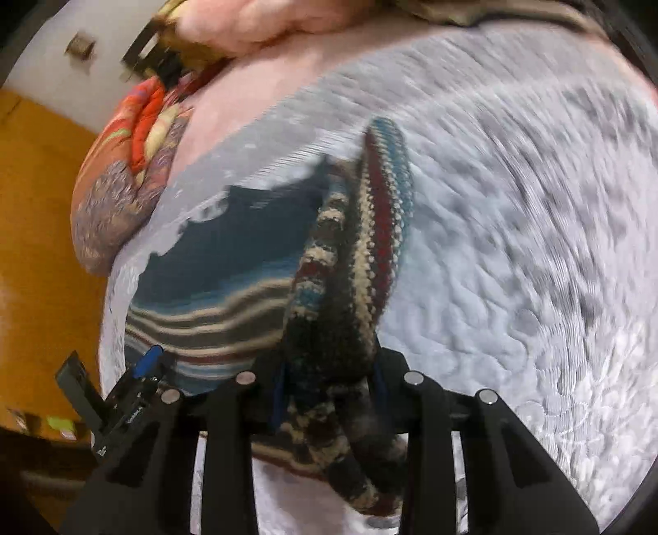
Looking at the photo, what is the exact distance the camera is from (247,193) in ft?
0.916

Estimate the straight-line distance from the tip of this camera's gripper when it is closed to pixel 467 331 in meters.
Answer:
0.093

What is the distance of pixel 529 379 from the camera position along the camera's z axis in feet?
0.378

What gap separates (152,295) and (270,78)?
49.1cm

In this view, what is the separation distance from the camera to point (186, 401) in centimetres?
6.5

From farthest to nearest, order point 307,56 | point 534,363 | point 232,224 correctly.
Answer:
point 307,56, point 232,224, point 534,363

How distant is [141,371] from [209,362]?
12.2 cm

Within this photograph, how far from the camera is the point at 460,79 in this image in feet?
0.631

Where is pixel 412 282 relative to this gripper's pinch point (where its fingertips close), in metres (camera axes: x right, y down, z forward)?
(0.059, -0.027, 0.047)

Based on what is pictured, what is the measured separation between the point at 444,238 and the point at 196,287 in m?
0.260

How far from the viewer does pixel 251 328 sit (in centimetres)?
19.8

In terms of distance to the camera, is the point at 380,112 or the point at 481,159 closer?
the point at 481,159

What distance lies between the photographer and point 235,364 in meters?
0.207

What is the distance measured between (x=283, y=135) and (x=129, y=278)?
0.547 meters

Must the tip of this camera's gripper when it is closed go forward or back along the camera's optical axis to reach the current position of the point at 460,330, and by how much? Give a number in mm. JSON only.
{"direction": "forward", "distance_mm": 21}

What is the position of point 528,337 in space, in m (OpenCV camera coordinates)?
(0.131, 0.045, 0.124)

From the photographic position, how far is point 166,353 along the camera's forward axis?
0.238 metres

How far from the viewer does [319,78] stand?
317mm

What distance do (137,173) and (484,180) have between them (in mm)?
731

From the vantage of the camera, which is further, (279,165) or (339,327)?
(279,165)

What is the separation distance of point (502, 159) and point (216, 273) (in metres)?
0.300

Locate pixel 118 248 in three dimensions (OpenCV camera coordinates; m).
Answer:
(-0.712, -0.072, 0.625)

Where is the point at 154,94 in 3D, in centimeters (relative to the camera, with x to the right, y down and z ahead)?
(-56.7, -56.8, 51.3)

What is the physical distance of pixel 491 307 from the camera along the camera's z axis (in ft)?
0.470

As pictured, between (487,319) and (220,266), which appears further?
(220,266)

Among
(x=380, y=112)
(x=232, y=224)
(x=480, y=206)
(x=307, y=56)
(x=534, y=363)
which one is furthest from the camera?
(x=307, y=56)

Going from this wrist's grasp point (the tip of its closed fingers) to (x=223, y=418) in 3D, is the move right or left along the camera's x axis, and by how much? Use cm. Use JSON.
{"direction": "left", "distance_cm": 3.0}
